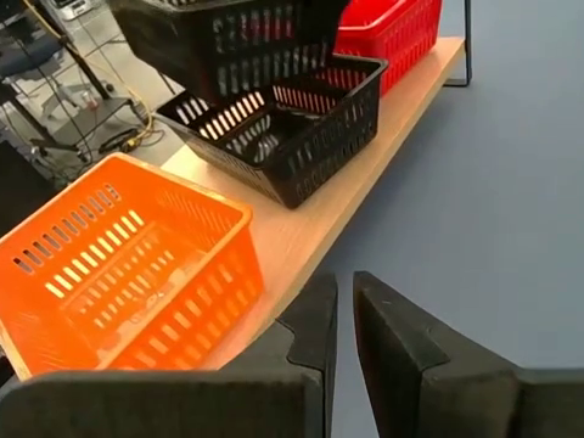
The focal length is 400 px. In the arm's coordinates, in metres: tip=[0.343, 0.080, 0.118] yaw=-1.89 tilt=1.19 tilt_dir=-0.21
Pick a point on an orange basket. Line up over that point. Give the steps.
Orange basket: pixel (118, 284)
Going straight down, the gripper lands: below the image
Offset right in the image ≈ -0.170 m
Offset up in the image ≈ 0.104 m
Image right, in the arm's axes = (cos(yaw), sin(yaw)) = (cos(-1.89), sin(-1.89)) = (-0.314, -0.949)
Image up, in the arm's axes = (-sin(yaw), cos(yaw)) = (0.949, -0.314)
Move = offset right × image right + offset up × image up = -0.170 × (-0.314, -0.949) + 0.104 × (0.949, -0.314) = (0.152, 0.129) m
New position = tip + move = (0.343, 0.080) + (0.152, 0.129) = (0.495, 0.209) m
Length of the move = √(0.152² + 0.129²) = 0.199 m
Already lined up (within 0.02 m)? 0.199 ≥ 0.02, so no
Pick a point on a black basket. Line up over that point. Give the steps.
Black basket: pixel (295, 150)
Going straight down, the gripper lands: below the image
Offset right in the image ≈ -0.028 m
Offset up in the image ≈ 0.135 m
Image right, in the arm's axes = (cos(yaw), sin(yaw)) = (cos(-1.89), sin(-1.89)) = (-0.314, -0.949)
Image up, in the arm's axes = (-sin(yaw), cos(yaw)) = (0.949, -0.314)
Move = offset right × image right + offset up × image up = -0.028 × (-0.314, -0.949) + 0.135 × (0.949, -0.314) = (0.137, -0.016) m
New position = tip + move = (0.343, 0.080) + (0.137, -0.016) = (0.480, 0.064) m
Length of the move = √(0.137² + (-0.016)²) = 0.138 m
Already lined up (within 0.02 m)? 0.138 ≥ 0.02, so no
